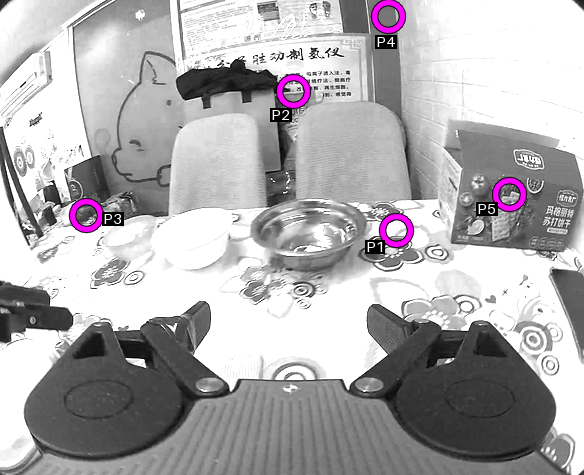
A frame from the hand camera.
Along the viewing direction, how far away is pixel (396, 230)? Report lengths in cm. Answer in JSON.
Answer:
{"estimate_cm": 38}
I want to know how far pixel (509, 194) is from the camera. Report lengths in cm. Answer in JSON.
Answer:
{"estimate_cm": 27}
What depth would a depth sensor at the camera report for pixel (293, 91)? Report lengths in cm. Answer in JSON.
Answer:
{"estimate_cm": 116}
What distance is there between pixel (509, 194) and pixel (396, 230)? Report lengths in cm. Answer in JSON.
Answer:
{"estimate_cm": 18}
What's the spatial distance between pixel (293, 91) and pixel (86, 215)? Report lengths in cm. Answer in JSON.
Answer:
{"estimate_cm": 131}
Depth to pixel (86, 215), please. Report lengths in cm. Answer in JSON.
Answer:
{"estimate_cm": 124}
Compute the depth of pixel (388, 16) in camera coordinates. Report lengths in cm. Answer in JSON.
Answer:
{"estimate_cm": 90}
